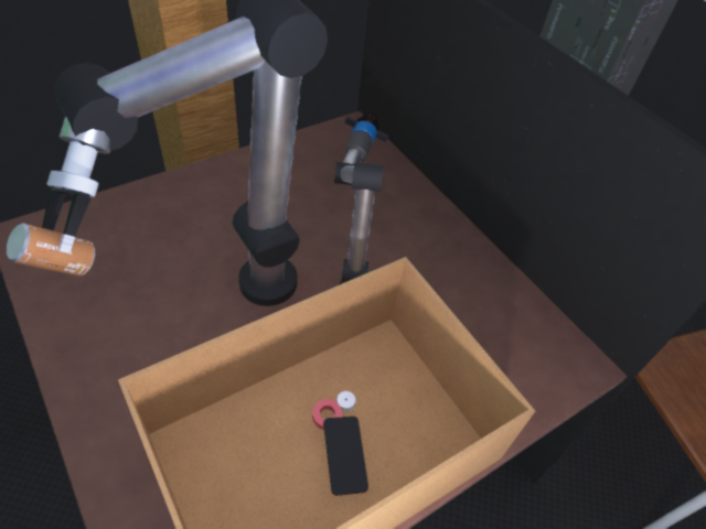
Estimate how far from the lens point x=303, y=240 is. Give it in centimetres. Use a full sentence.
From the look of it, point x=303, y=240 is 150.6 centimetres from the camera.
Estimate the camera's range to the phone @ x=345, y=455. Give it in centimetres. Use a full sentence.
The phone @ x=345, y=455 sits 112.0 centimetres from the camera.
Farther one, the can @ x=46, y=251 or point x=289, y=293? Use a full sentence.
Between the can @ x=46, y=251 and point x=289, y=293, the greater distance from the camera belongs to point x=289, y=293.
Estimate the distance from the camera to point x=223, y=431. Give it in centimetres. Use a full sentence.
The camera sees point x=223, y=431 at a depth of 115.3 centimetres.
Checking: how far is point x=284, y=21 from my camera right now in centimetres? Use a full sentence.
The distance from the camera to point x=284, y=21 comes out to 85.7 centimetres.
